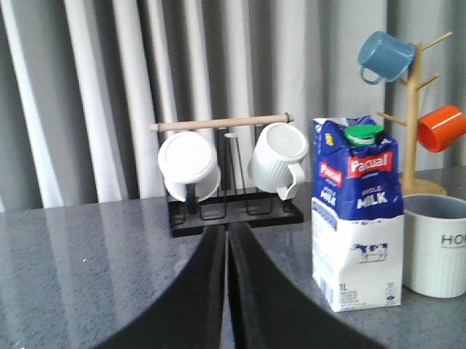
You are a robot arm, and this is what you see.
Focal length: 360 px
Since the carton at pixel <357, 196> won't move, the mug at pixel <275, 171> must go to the right in the image to meet it.
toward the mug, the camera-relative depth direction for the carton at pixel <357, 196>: farther
